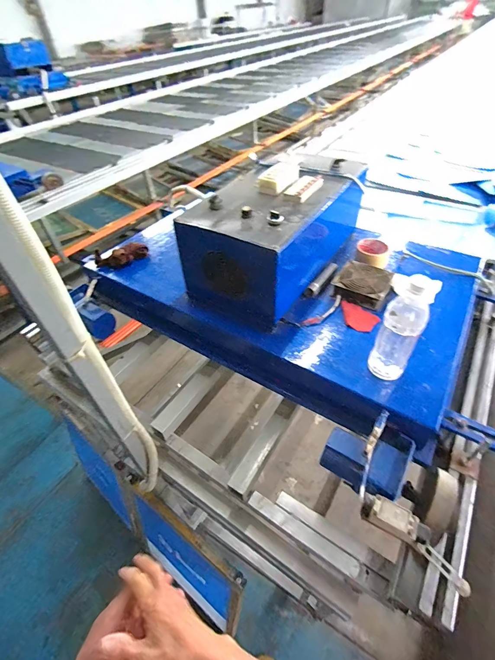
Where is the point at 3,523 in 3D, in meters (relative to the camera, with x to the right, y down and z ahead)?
(-0.933, 0.742, 1.248)

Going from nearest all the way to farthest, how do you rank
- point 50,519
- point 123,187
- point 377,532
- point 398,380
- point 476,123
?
point 398,380
point 377,532
point 50,519
point 476,123
point 123,187

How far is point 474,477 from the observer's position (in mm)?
587

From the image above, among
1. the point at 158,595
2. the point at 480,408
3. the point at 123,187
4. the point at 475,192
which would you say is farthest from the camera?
the point at 123,187

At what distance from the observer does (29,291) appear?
379 millimetres

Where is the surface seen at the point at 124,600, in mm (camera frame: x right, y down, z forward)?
(-157, 346, 417)

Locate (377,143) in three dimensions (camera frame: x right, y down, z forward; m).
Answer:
(0.726, -1.040, 1.822)

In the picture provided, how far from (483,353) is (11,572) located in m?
1.643

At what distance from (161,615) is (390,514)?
0.313 m

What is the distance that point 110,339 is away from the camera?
120.2cm

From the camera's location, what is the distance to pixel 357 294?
0.733 meters

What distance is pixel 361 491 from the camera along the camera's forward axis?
1.593ft

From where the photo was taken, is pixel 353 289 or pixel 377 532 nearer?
pixel 353 289

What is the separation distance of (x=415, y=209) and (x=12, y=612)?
2.017m

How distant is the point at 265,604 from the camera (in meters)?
1.035

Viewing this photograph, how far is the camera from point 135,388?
1.712 meters

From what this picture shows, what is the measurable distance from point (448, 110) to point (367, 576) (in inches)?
101.36

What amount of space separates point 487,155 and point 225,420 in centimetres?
183.0

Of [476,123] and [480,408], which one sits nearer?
[480,408]

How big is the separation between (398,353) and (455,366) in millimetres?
170

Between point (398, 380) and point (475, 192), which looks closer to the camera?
point (398, 380)

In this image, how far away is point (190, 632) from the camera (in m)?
0.365

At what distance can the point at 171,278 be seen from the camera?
0.826 m
